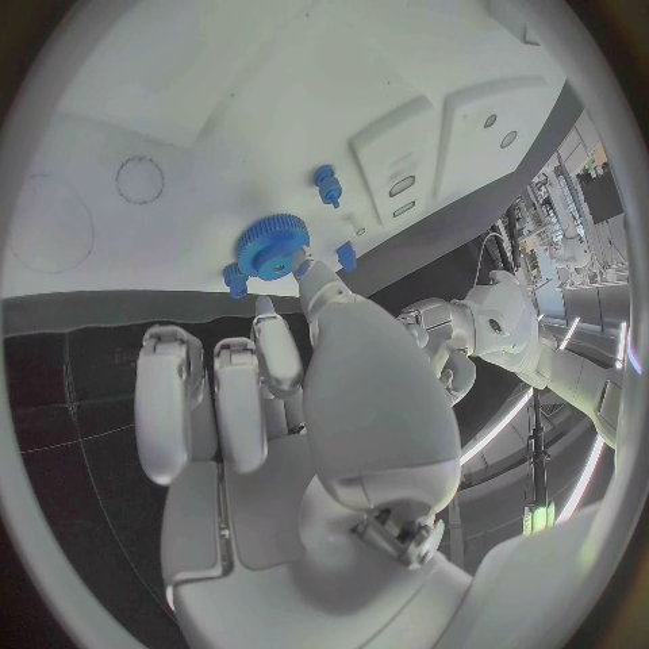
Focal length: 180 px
Exceeds 3.7 cm in width: the blue gear at column 267, row 249?
a: No b: Yes
Answer:
b
i need the depth for the blue gear at column 267, row 249
a: 13 cm b: 8 cm c: 3 cm d: 5 cm
Answer:
a
